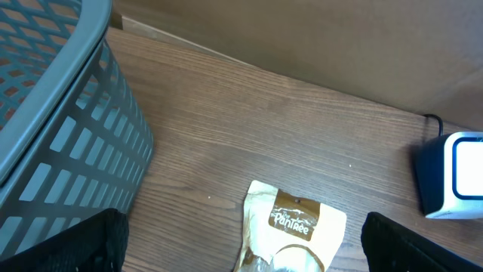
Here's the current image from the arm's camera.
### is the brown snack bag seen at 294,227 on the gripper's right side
yes

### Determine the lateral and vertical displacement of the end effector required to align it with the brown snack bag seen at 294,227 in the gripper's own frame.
Aligning the claw with the brown snack bag seen at 294,227 in the gripper's own frame takes 76 millimeters to the right and 203 millimeters down.

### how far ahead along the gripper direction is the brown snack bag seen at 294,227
Measured along the approach axis, the fingertips are short of the brown snack bag seen at 294,227 by 192 millimeters.

